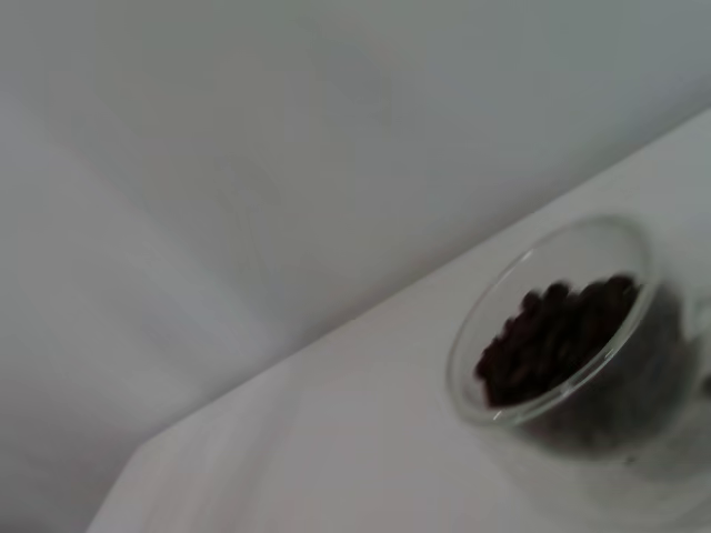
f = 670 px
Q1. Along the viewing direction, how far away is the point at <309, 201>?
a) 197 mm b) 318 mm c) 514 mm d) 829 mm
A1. c

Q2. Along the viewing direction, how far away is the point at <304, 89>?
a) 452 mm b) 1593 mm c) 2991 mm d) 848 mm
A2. a

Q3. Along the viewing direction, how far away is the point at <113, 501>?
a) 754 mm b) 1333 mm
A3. a

